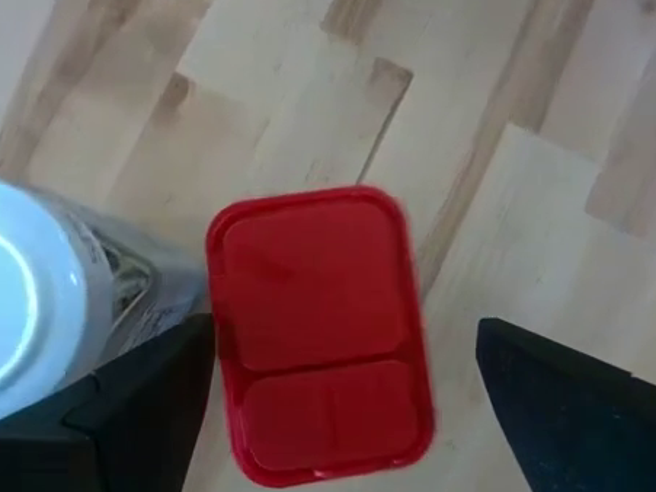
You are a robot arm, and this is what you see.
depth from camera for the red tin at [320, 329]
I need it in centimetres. 10.5 centimetres.
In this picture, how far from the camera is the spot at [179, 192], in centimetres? 18.4 centimetres.
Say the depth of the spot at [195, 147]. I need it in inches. 7.3 inches.
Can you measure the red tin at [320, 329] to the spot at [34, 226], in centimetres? 6.0 centimetres.
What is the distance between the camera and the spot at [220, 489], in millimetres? 178 millimetres.
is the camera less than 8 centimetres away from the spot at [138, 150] No.
